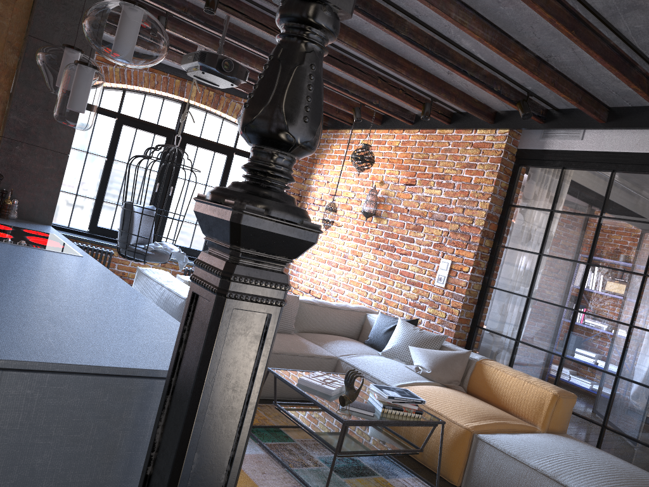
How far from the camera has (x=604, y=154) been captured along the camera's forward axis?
4402mm

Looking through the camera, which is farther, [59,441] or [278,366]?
[278,366]

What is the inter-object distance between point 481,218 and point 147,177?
134 ft

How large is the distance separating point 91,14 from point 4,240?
3.71ft

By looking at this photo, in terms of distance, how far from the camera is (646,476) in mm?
3234

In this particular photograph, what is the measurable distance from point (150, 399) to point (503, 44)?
3.01 meters

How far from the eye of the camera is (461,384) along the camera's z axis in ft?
14.3

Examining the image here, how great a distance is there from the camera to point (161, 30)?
2387 millimetres

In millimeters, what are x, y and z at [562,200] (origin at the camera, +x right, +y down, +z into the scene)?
(1964, -388, 4637)

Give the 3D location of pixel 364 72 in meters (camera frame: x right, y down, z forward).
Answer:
(0.34, -1.48, 4.76)

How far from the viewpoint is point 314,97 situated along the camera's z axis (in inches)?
42.8

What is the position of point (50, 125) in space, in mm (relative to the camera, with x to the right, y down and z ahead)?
(-1836, -812, 3764)

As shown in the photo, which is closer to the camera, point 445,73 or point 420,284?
point 445,73

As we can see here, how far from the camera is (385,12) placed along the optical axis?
3502mm

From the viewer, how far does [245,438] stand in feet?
3.67

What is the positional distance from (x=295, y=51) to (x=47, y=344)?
876 millimetres

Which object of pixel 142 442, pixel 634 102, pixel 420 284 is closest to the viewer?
pixel 142 442

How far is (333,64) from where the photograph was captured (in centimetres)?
456

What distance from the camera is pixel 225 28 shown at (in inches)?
166

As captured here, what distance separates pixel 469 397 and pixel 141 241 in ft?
11.3

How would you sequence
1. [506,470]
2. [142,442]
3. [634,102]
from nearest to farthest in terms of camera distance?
[142,442] → [506,470] → [634,102]

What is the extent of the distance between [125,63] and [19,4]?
1864mm

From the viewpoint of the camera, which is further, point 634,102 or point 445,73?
point 445,73
